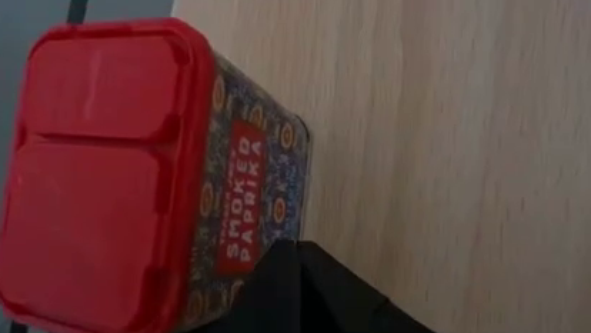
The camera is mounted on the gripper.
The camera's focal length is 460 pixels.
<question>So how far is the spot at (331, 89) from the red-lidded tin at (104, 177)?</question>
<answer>9.3 centimetres</answer>
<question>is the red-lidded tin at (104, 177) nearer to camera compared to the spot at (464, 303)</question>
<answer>Yep</answer>
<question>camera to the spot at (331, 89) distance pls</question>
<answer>15.8 centimetres</answer>
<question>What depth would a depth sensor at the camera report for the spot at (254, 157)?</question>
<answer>11.4 centimetres</answer>
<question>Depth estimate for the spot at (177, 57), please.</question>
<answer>8.3 centimetres</answer>
